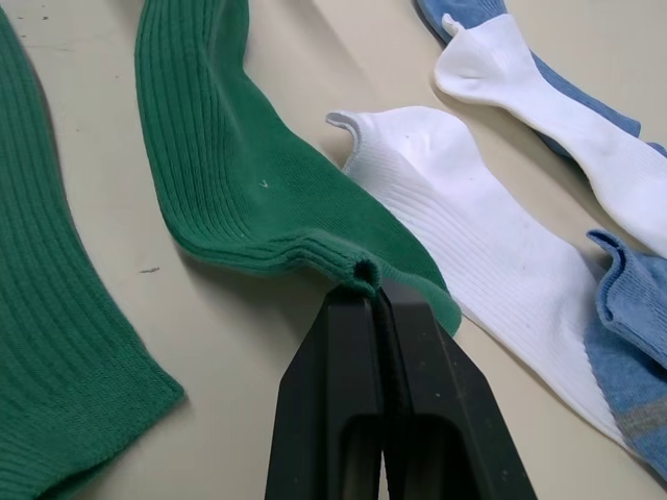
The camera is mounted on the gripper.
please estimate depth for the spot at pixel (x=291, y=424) ~0.061m.
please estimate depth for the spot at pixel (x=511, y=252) ~0.181m.
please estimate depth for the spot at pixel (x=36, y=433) ~0.094m.
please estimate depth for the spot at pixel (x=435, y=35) ~0.254m.
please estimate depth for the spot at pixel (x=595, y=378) ~0.168m.
